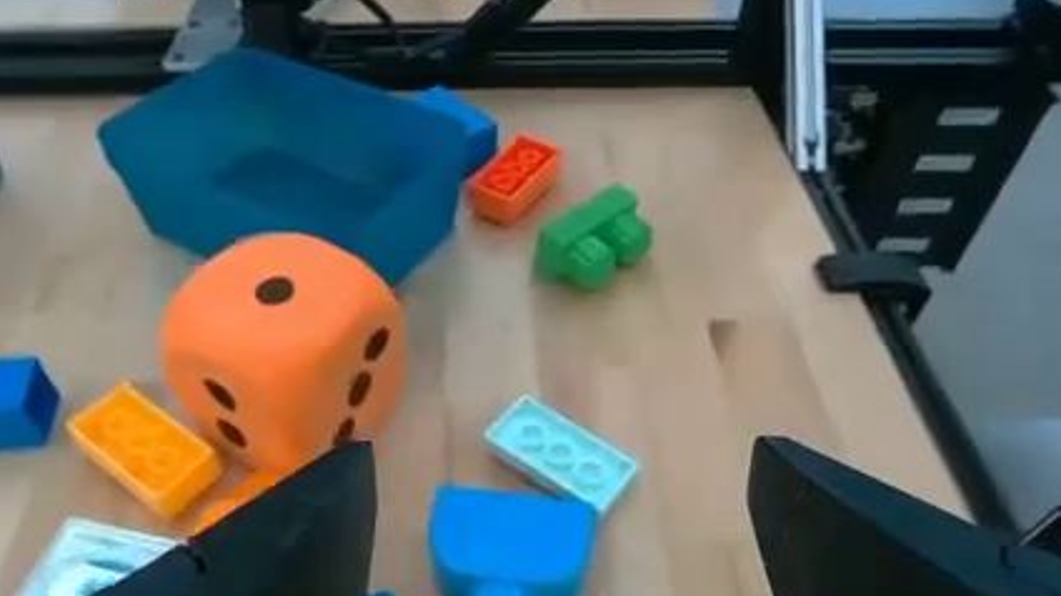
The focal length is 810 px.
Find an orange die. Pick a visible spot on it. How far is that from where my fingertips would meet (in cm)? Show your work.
Where the fingertips would meet: at (557, 465), depth: about 11.0 cm
Orange die: at (284, 341), depth: about 31.9 cm
Forward = object depth - fingertip depth = 31.9 - 11.0 = 20.9 cm
Right of the fingertips: about -8.8 cm
Down from the fingertips: about -1.2 cm
Straight-line distance = sqrt(forward^2 + right^2 + down^2) = sqrt(20.9^2 + (-8.8)^2 + (-1.2)^2) = 22.7 cm
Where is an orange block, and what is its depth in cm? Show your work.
Position in the image: (143, 449)
Edge pixels: (116, 480), (169, 417)
Span in the image = sqrt((169 - 116)^2 + (480 - 417)^2) = 82 px
Physical span: about 3.4 cm
Distance from the camera = focal length * physical span / span in the image = 810 * 3.4 / 82 = 33.6 cm
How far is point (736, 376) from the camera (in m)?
0.412
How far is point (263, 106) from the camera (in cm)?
53.2
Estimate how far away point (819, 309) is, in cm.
44.8
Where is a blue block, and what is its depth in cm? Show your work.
Position in the image: (511, 539)
Edge pixels: (433, 562), (582, 585)
Span in the image = sqrt((582 - 433)^2 + (585 - 562)^2) = 151 px
Physical span: about 5.7 cm
Distance from the camera = focal length * physical span / span in the image = 810 * 5.7 / 151 = 30.6 cm
